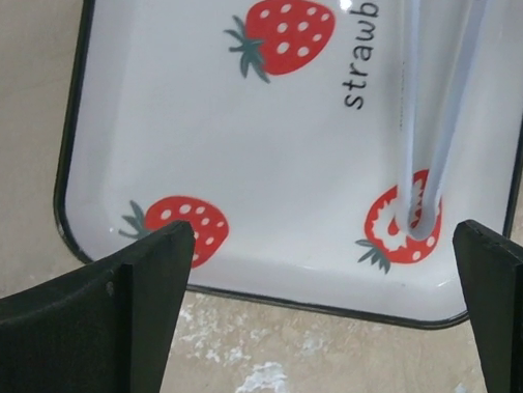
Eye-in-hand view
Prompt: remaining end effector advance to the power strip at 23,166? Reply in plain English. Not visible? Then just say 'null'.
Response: null

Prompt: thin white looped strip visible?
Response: yes

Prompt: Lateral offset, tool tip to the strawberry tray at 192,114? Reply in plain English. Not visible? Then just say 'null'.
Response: It's 8.0 centimetres to the left.

